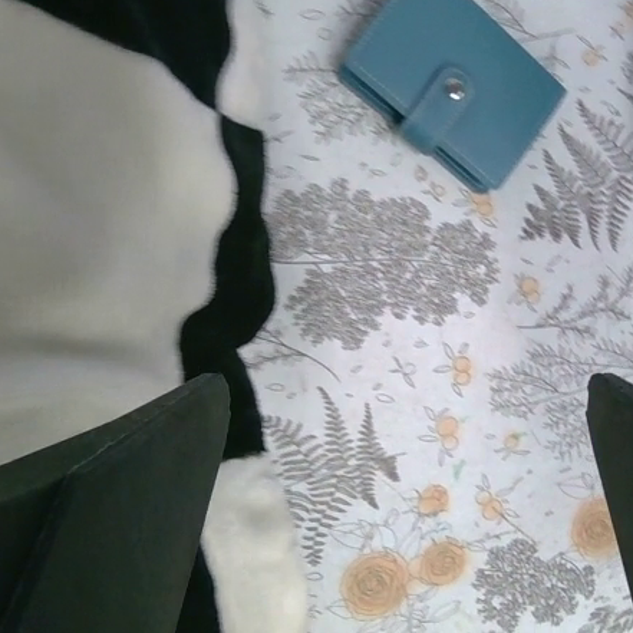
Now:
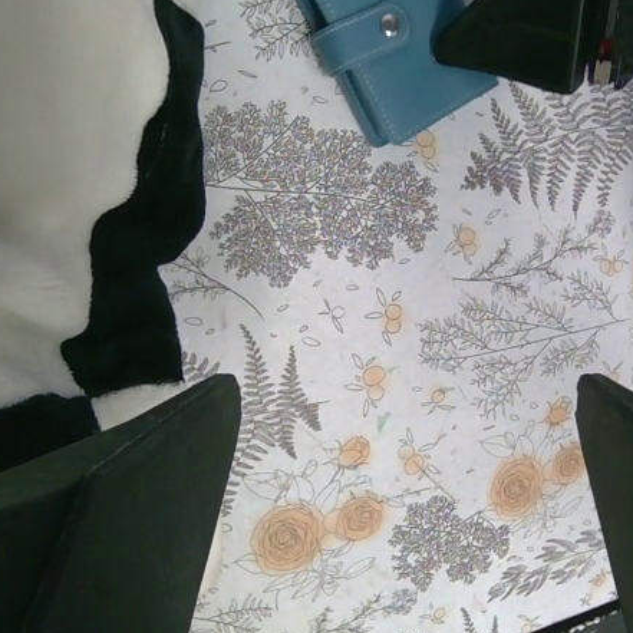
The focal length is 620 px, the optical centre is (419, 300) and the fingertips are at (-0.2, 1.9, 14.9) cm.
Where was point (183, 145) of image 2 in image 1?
[252, 246]
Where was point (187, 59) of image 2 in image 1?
[251, 169]
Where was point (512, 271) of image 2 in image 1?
[577, 315]
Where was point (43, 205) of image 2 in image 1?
[135, 322]
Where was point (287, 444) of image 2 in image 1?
[369, 495]
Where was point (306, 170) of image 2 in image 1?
[369, 238]
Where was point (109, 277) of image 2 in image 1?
[196, 368]
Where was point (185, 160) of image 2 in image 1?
[255, 258]
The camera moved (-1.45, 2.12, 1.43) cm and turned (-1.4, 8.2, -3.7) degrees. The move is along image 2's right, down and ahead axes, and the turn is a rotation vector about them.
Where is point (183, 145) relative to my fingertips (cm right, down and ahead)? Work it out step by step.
In image 1: (252, 246)
Lens distortion: small
Corrected for the turn = (252, 246) rotated by (1.4, -8.2, 3.7) degrees = (156, 213)
Disparity in y = 213 - 145 = 68 px
Pixels from centre = 213 - 300 = -87 px
Depth = (focal length · move down - pixels from centre · move ahead) / disparity = (620 · 2.12 - (-87) · 1.43) / 68 = (1314.4 - (-124.41)) / 68 = 1438.81 / 68 = 21.2 cm
Right of the camera = (x - centre x) · depth / focal length = (183 - 419) · 21.2 / 620 = -8.1 cm
Down from the camera = (y - centre y) · depth / focal length = (145 - 300) · 21.2 / 620 = -5.3 cm
From the fingertips = (right, down, depth) - fingertips = (-8.1, -5.3, 21.2) - (-0.2, 1.9, 14.9) = (-7.9, -7.2, 6.3) cm
Is that point where the fingertips would close? no
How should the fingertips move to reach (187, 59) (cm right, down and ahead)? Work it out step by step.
In image 1: (251, 169)
Lens distortion: small
Corrected for the turn = (251, 169) rotated by (1.4, -8.2, 3.7) degrees = (160, 132)
Disparity in y = 132 - 59 = 73 px
Pixels from centre = 132 - 300 = -168 px
Depth = (focal length · move down - pixels from centre · move ahead) / disparity = (620 · 2.12 - (-168) · 1.43) / 73 = (1314.4 - (-240.24)) / 73 = 1554.64 / 73 = 21.3 cm
Right of the camera = (x - centre x) · depth / focal length = (187 - 419) · 21.3 / 620 = -8.0 cm
Down from the camera = (y - centre y) · depth / focal length = (59 - 300) · 21.3 / 620 = -8.3 cm
From the fingertips = (right, down, depth) - fingertips = (-8.0, -8.3, 21.3) - (-0.2, 1.9, 14.9) = (-7.8, -10.2, 6.4) cm
Is that point where the fingertips would close? no
